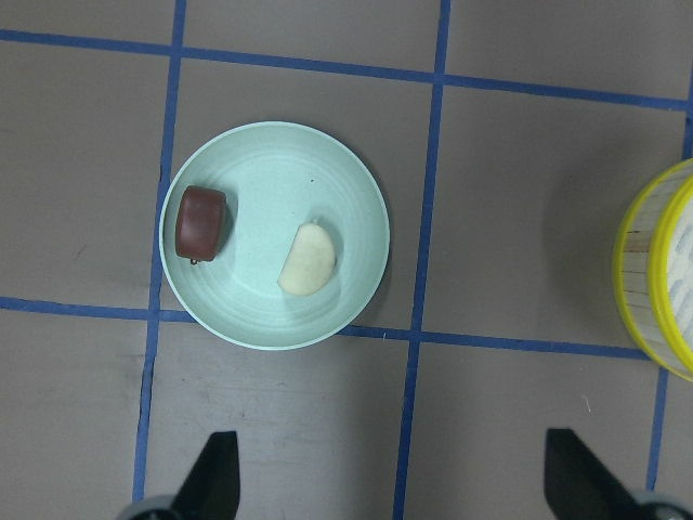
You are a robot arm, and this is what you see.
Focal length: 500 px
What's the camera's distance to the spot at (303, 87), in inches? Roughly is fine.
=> 18 inches
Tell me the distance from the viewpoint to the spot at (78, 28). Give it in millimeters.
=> 453 millimeters
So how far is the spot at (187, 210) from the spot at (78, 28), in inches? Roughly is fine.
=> 8 inches
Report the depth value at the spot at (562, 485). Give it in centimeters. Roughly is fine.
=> 13 centimeters
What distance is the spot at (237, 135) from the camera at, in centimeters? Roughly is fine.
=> 44 centimeters
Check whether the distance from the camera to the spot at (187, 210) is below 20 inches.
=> yes
